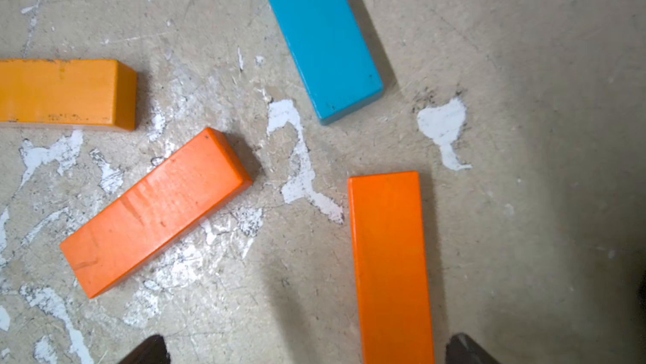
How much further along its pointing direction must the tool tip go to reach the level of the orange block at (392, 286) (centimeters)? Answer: 2.6
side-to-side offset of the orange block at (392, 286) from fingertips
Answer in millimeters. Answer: 35 to the right
